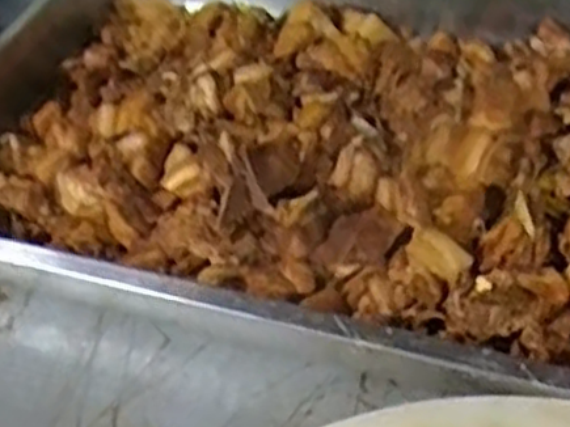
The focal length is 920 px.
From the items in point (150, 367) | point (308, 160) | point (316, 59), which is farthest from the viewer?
point (316, 59)

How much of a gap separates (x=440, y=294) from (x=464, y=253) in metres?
0.032

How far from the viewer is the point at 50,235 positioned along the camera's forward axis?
63.2 centimetres

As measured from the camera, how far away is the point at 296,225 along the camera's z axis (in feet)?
1.901

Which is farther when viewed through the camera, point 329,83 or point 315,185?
point 329,83

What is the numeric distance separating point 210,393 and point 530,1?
415mm

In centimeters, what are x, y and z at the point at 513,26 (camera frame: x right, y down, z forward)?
(18.1, -14.6, 75.6)

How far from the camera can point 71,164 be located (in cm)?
65.3

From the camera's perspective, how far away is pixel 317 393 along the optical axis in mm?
535

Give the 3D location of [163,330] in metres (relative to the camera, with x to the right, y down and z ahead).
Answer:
(-0.078, 0.075, 0.580)

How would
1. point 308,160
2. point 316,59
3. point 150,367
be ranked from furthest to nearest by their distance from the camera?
1. point 316,59
2. point 308,160
3. point 150,367

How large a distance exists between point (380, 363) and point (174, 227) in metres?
0.161

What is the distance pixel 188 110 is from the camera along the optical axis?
664mm

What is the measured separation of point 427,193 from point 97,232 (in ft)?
0.727

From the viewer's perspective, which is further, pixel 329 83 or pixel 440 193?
pixel 329 83

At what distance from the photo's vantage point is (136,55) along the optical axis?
0.747 m

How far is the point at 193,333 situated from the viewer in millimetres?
577

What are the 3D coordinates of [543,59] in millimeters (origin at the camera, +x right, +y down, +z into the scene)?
(193, -113, 708)

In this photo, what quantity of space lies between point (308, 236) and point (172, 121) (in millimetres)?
144

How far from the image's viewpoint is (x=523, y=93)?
62.5 cm

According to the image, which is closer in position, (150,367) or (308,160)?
(150,367)

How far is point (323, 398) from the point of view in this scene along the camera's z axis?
531 millimetres

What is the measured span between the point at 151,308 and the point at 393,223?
16.7 centimetres
